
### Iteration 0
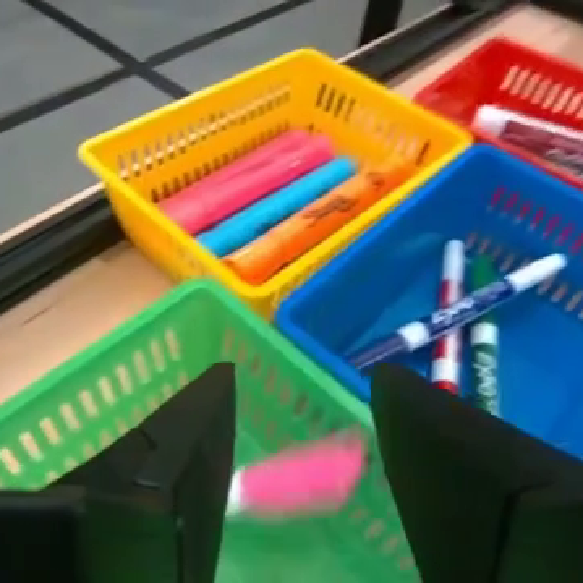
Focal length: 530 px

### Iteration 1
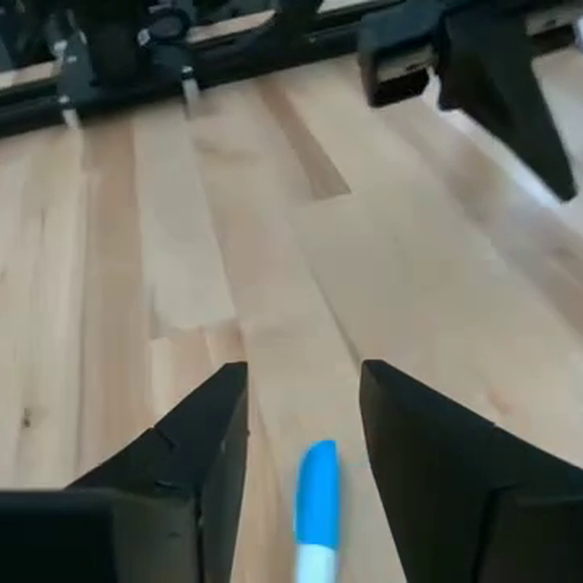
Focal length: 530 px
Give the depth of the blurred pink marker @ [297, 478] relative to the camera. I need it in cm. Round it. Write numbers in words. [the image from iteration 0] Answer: Sixteen centimetres
